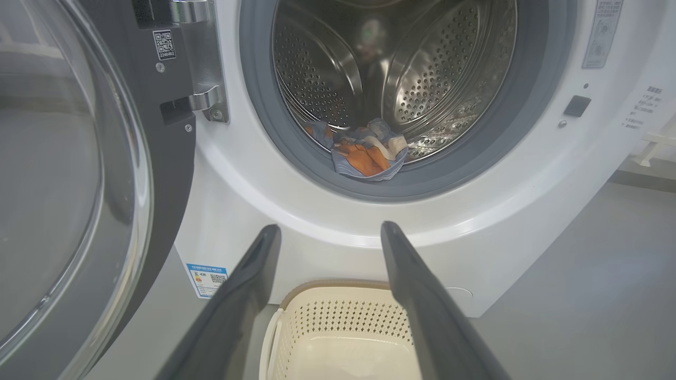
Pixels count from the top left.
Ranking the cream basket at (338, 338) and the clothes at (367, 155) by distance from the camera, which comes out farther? cream basket
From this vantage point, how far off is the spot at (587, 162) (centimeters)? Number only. 29.8
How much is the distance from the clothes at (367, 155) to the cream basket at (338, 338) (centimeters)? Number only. 33.4
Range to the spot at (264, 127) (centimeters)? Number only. 28.9
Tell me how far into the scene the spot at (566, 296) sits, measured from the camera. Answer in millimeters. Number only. 591
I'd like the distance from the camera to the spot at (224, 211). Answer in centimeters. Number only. 34.9
